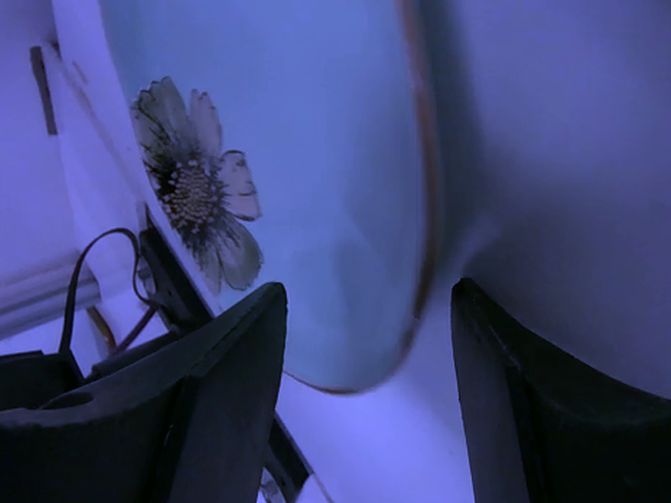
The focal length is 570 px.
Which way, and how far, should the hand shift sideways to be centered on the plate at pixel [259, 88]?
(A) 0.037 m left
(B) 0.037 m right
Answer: (A)
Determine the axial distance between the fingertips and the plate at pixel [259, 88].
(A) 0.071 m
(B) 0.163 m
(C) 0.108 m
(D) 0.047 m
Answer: (A)
